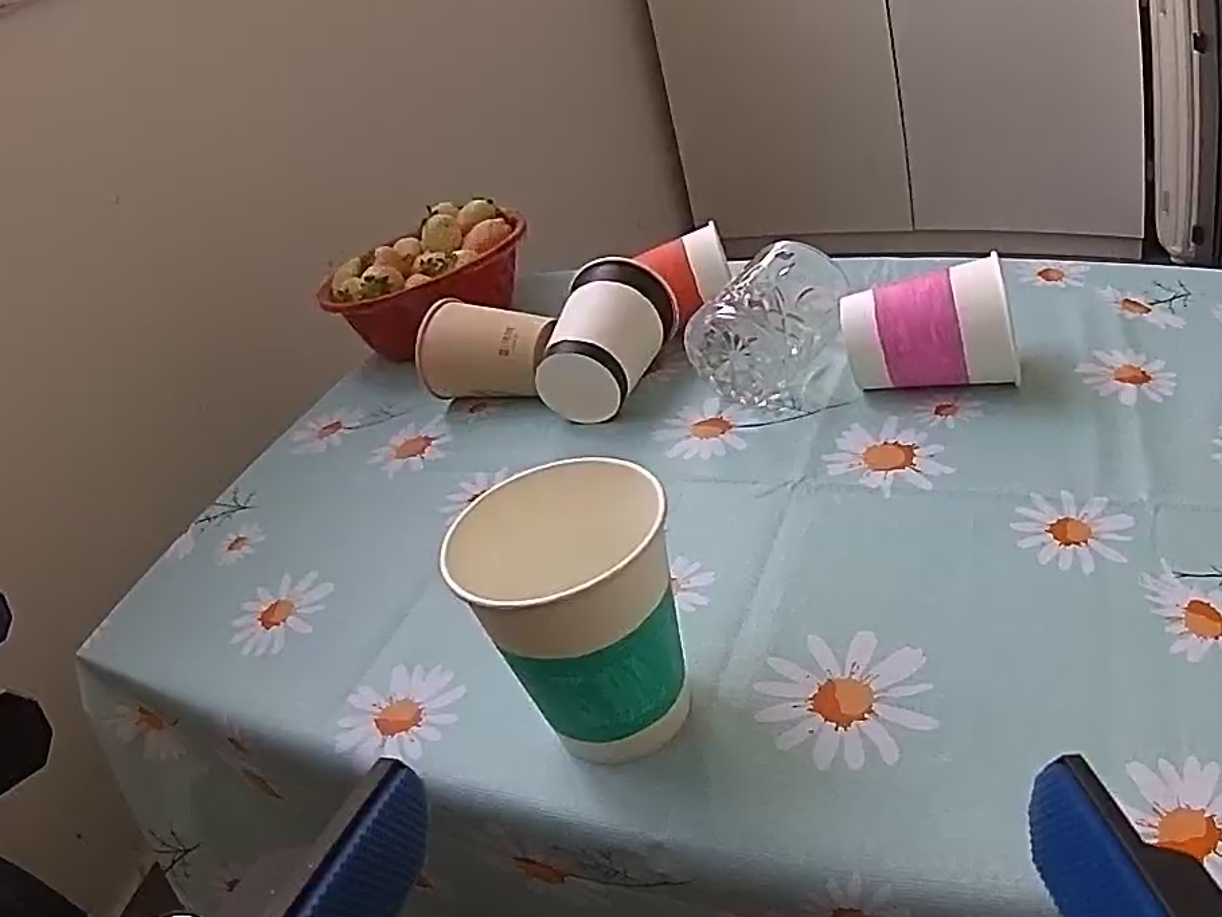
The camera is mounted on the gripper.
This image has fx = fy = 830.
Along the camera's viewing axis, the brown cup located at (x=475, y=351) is 50.2 centimeters out.
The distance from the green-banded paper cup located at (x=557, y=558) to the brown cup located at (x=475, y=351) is 27.1 centimeters.
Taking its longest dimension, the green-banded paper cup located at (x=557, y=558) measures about 10.4 centimeters.
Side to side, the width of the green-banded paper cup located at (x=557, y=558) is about 6.1 centimeters.
